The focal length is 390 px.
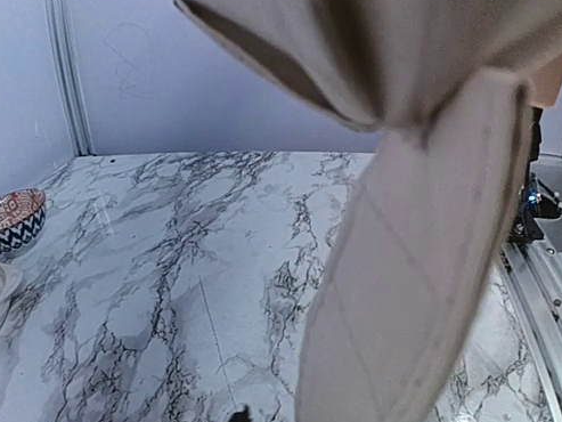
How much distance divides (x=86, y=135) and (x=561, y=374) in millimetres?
898

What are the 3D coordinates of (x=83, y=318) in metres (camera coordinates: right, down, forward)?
(-0.182, 0.097, 0.313)

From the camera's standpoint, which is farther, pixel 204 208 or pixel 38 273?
pixel 204 208

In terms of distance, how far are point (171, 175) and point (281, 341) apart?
1.239 ft

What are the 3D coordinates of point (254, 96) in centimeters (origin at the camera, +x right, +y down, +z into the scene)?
(-4.8, -20.8, 67.7)

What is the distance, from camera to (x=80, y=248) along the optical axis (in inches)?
16.42

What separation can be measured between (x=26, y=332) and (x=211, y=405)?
0.661 feet

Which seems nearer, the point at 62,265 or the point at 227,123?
the point at 62,265

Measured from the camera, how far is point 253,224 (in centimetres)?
44.1

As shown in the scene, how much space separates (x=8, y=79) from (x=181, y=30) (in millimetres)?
335

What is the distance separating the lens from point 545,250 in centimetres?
36.1

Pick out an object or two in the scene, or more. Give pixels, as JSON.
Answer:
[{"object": "blue patterned bowl", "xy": [8, 220]}, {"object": "hanging fabric strip", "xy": [407, 323]}]

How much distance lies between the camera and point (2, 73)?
535mm

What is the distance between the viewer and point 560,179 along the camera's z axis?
515 mm

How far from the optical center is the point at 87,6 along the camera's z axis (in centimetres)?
63.7

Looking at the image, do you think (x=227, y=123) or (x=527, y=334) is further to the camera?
(x=227, y=123)

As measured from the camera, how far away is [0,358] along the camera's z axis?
26.4cm

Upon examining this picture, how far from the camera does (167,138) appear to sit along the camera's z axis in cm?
74.8
